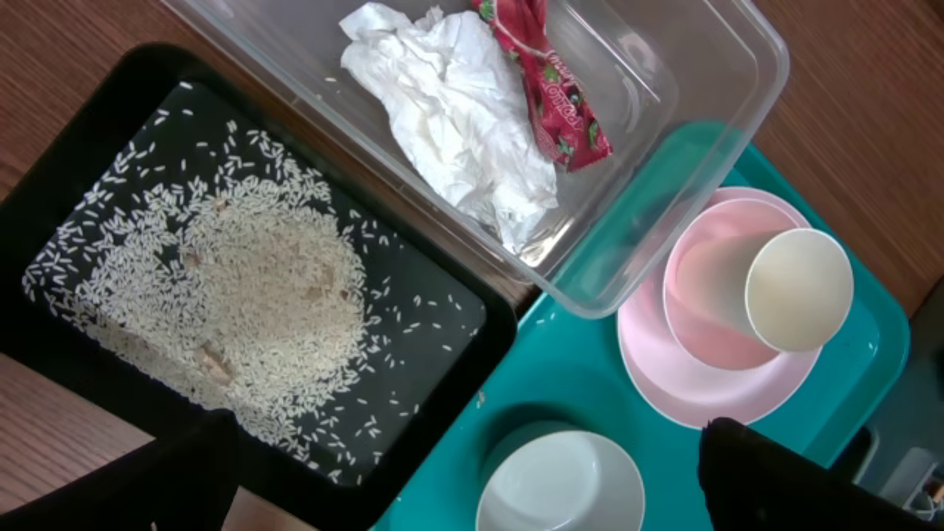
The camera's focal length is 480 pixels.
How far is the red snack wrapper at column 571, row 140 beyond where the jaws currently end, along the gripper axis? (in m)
Looking down the gripper's axis, the fingertips are behind the red snack wrapper at column 571, row 140 by 0.222 m.
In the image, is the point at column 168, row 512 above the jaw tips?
Nope.
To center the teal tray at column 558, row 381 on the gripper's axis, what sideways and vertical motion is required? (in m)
The alignment correction needed for the teal tray at column 558, row 381 in the gripper frame is 0.064 m to the right and 0.164 m down.
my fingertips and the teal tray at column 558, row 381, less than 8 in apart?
nope
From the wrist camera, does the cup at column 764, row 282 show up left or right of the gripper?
Relative to my fingers, the cup at column 764, row 282 is on my right.
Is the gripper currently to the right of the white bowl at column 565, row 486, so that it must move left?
nope
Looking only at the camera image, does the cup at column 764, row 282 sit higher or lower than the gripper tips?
The cup at column 764, row 282 is higher in the camera image.
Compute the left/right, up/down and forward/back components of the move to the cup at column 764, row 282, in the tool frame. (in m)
In the gripper's own frame, the offset from the fingertips to the cup at column 764, row 282 is 0.188 m to the right, 0.072 m down and 0.201 m forward.
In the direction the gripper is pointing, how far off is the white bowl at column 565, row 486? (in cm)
In the gripper's forward direction, the gap from the tips to the white bowl at column 565, row 486 measures 18.4 cm.
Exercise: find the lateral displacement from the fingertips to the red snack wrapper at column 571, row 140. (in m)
With respect to the gripper tips, the lateral displacement of the red snack wrapper at column 571, row 140 is 0.059 m to the right.
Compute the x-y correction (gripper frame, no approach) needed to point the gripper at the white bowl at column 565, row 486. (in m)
The sideways and vertical offset from the gripper's axis to the white bowl at column 565, row 486 is 0.071 m to the right and 0.239 m down.
